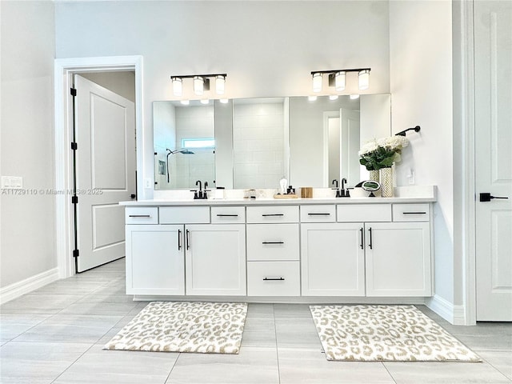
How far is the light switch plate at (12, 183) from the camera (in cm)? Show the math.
Edge pixels: (0, 181), (22, 181)
Actual span ≈ 20.6 cm
Apparent span = 22 − 0 = 22 px
Focal length ≈ 270 px
Depth = focal length × actual span / apparent span = 270 × 20.6 / 22 = 252.8 cm
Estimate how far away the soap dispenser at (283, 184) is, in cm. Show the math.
Edge pixels: (283, 177), (283, 194)
Actual span ≈ 16.7 cm
Apparent span = 194 − 177 = 17 px
Depth = focal length × actual span / apparent span = 270 × 16.7 / 17 = 265.2 cm
